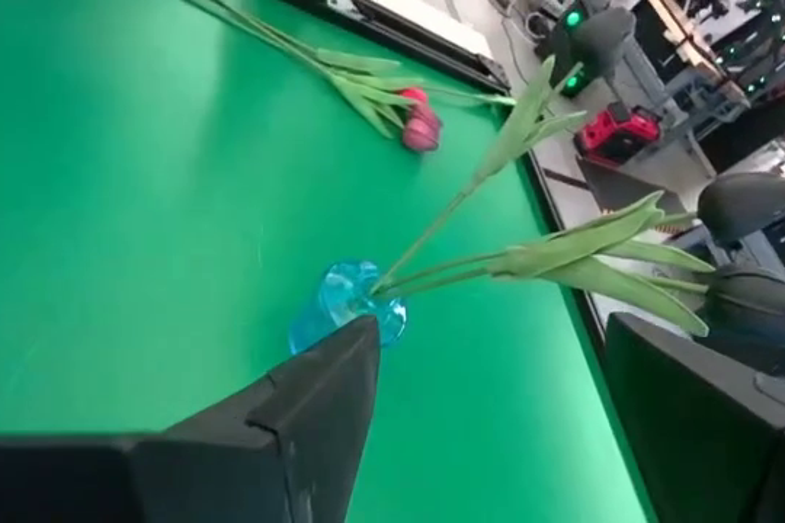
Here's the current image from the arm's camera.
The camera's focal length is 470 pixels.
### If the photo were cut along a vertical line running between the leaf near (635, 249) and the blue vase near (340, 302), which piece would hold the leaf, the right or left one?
right

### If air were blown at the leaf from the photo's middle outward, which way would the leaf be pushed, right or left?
right

